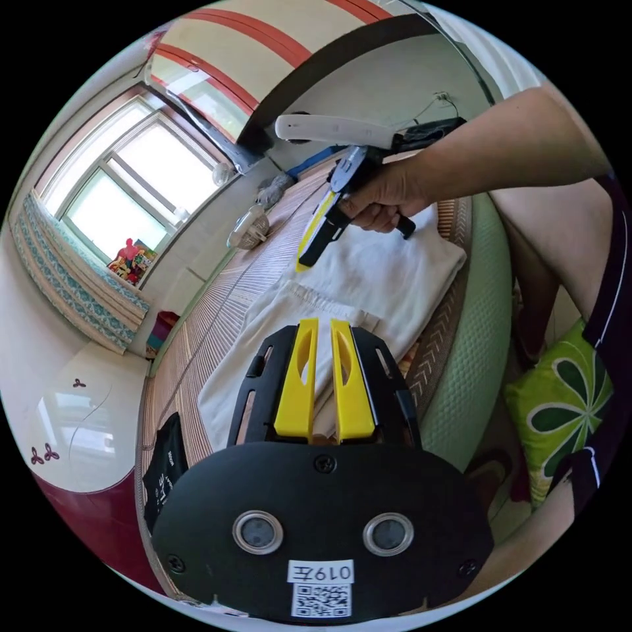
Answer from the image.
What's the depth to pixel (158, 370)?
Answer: 136.6 centimeters
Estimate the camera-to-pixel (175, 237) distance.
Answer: 169.8 centimeters
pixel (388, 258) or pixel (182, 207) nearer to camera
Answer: pixel (388, 258)
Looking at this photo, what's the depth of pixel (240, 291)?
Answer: 84.0 centimeters
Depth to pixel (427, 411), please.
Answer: 21.4 centimeters
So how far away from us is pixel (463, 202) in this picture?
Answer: 32.5 centimeters
